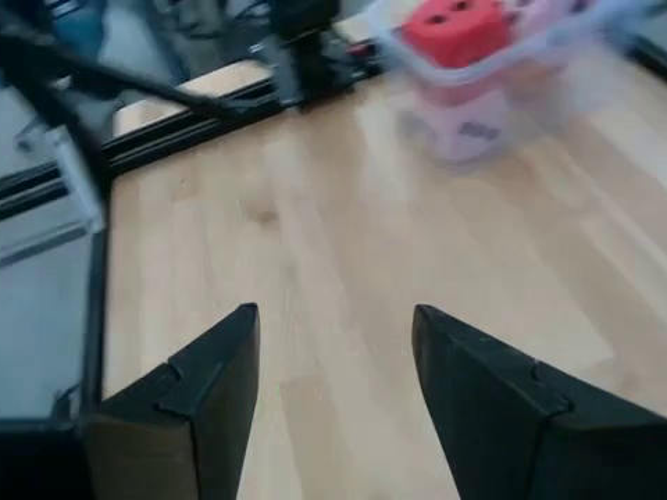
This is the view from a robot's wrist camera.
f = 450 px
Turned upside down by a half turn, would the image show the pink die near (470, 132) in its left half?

yes

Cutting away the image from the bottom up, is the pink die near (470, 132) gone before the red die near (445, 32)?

yes

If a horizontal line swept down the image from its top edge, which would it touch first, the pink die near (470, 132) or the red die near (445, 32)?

the red die

